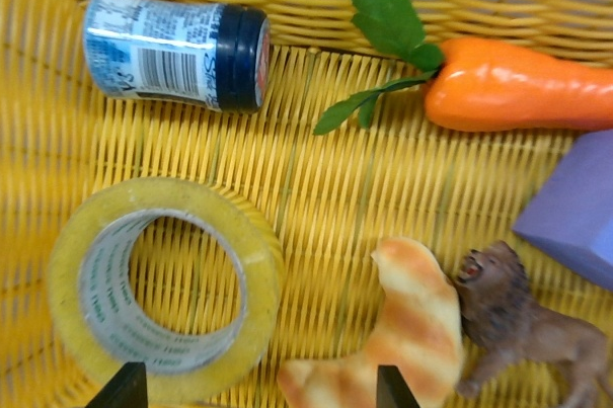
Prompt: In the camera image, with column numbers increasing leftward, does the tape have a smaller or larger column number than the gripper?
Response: Larger

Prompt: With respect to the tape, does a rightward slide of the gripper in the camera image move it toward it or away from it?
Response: Away from it

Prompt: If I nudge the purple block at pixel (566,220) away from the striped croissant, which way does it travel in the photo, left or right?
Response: Right

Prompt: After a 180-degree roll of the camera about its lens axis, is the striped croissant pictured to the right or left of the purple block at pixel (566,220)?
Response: Right

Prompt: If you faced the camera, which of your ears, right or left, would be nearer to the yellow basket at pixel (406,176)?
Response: Left

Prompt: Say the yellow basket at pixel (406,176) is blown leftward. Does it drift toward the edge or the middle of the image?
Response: The middle

